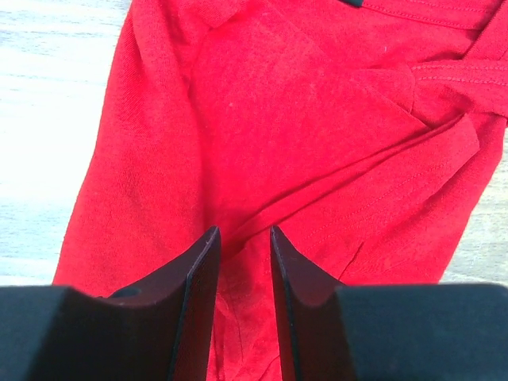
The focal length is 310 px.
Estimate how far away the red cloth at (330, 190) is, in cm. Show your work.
Real span ≈ 21.6 cm
Edge pixels: (80, 190), (482, 190)
Span in the image = 482 - 80 = 402 px
Distance from the camera = focal length × real span / span in the image = 310 × 21.6 / 402 = 16.7 cm
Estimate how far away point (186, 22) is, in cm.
14.9
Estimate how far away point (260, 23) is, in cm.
16.0
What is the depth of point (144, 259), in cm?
16.5
